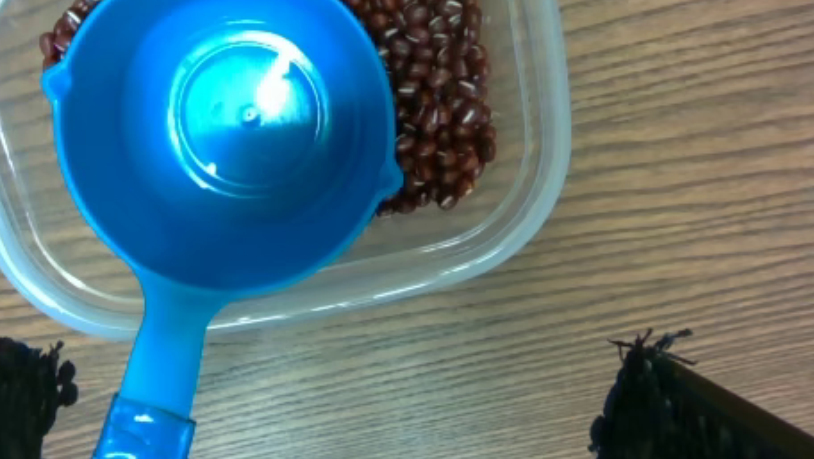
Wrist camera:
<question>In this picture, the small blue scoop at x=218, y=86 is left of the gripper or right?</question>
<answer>Left.</answer>
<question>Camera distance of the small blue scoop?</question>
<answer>181 millimeters.</answer>
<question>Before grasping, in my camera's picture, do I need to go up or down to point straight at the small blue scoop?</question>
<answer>Up.</answer>
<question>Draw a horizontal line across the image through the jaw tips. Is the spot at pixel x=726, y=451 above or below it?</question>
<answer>Below.</answer>
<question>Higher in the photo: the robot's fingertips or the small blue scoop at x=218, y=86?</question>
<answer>The small blue scoop at x=218, y=86.</answer>
